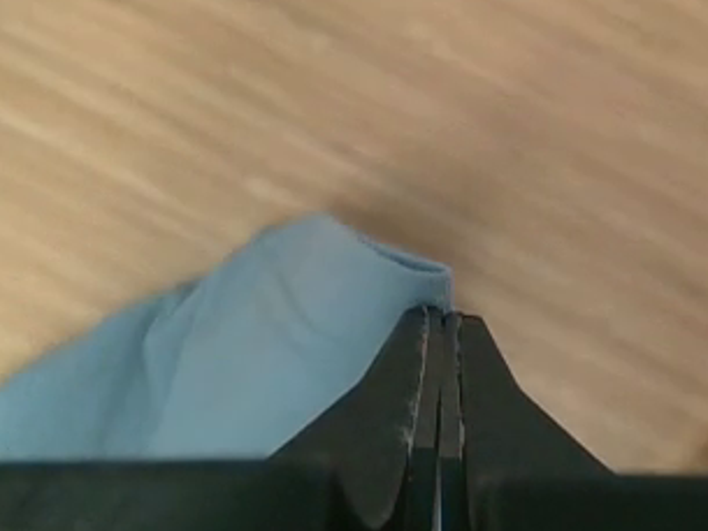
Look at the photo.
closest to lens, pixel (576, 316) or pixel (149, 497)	pixel (149, 497)
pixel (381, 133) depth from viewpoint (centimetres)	29.6
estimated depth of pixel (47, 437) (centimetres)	30.3
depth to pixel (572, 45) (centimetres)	29.3
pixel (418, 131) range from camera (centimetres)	29.6
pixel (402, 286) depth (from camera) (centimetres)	29.0
